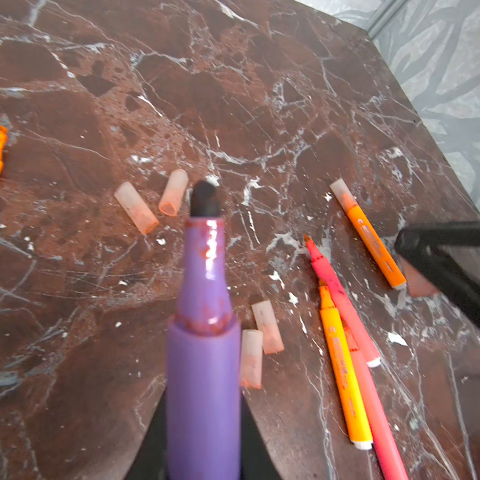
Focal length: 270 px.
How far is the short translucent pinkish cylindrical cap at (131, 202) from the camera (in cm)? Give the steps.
Physical size ≈ 3.8 cm
Edges: (120, 186), (151, 229)
Size in the image = √((151 - 120)² + (229 - 186)²) = 53 px
Distance = focal length × physical size / size in the image = 270 × 3.8 / 53 = 19.4 cm
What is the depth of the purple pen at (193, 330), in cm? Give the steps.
Physical size ≈ 1.4 cm
Edges: (167, 330), (240, 330)
Size in the image = 240 - 167 = 73 px
Distance = focal length × physical size / size in the image = 270 × 1.4 / 73 = 5.2 cm
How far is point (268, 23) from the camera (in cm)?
43.2
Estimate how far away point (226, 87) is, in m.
0.321
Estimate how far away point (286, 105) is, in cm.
36.1
